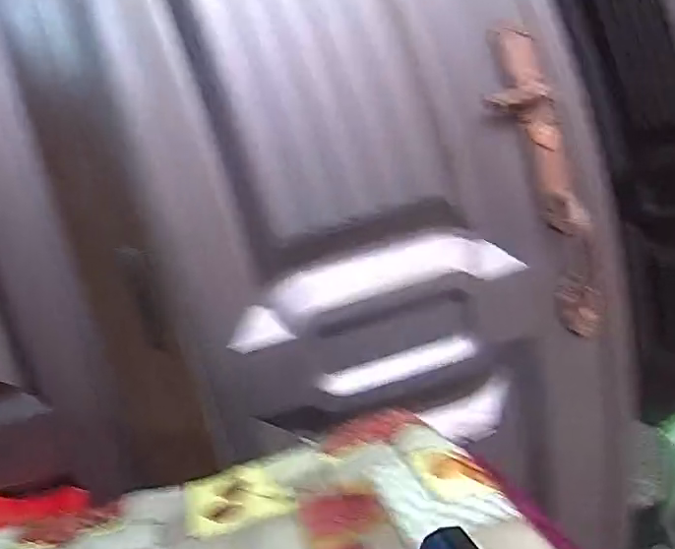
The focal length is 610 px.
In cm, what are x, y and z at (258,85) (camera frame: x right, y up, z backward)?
(-11.1, 29.9, -92.3)

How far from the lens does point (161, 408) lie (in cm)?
81.9

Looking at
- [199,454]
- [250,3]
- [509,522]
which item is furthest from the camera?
[250,3]

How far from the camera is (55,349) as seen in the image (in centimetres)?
90.0

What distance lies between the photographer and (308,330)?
97.8 cm

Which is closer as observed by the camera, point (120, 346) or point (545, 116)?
point (120, 346)

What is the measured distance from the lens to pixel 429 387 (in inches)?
40.37

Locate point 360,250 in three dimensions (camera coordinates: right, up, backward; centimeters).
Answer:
(3.8, 3.9, -98.0)

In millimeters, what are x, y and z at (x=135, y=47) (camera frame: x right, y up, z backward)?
(-299, 371, -887)

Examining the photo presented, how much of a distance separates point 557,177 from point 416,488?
636mm

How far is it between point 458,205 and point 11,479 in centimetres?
91.3

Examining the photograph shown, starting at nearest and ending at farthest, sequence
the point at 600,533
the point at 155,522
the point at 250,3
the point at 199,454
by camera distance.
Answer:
the point at 155,522 < the point at 199,454 < the point at 250,3 < the point at 600,533

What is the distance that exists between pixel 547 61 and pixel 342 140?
1.337ft

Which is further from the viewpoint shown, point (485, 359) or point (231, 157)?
point (485, 359)

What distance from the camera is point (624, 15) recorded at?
5.052 ft

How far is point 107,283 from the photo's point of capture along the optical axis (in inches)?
30.92

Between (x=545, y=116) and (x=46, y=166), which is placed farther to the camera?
(x=545, y=116)

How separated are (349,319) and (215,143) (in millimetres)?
350

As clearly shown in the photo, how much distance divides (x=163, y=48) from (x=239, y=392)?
57.0 centimetres

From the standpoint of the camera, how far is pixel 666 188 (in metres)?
1.63

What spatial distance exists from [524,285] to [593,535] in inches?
22.59

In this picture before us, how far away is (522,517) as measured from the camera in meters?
0.52

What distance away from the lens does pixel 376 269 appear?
98.8 centimetres
